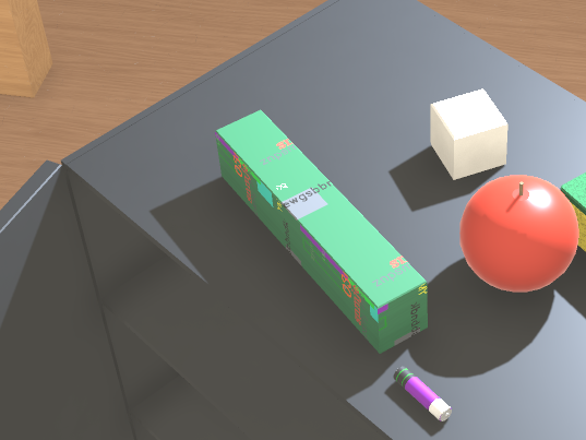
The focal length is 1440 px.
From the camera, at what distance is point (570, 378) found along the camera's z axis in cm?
89.9

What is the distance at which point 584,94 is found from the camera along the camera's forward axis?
2.925 m

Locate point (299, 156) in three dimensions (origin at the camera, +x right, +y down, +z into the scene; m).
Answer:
(0.005, -0.044, 0.991)

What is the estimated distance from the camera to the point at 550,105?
3.536 feet

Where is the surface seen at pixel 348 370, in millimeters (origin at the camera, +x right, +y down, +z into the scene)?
(35, 96, 917)

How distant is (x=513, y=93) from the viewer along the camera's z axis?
42.93 inches

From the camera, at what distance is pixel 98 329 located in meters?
1.198

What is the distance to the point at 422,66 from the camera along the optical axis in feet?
3.676

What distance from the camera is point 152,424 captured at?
127.4 cm

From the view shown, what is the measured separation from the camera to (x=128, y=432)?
1.305 m

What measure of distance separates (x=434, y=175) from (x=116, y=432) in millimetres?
422

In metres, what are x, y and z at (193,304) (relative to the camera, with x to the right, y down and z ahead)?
(-0.080, 0.068, 1.167)

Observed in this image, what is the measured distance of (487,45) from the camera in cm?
113.2
